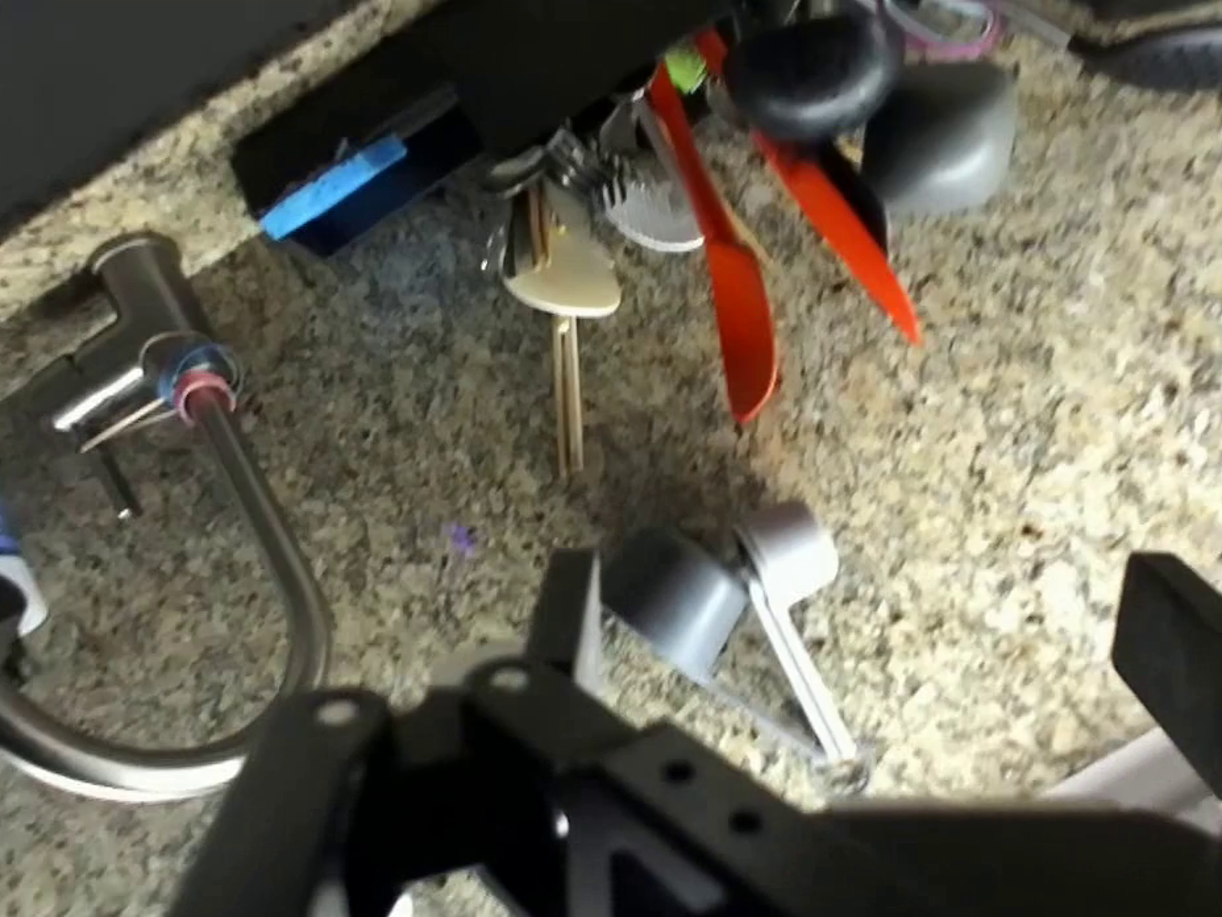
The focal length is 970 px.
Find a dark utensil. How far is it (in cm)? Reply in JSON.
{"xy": [807, 70], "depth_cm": 42.9}
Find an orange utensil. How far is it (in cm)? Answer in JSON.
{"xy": [738, 281], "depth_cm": 51.3}
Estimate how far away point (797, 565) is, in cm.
53.0
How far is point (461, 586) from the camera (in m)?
0.616
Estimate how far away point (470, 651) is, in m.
0.608
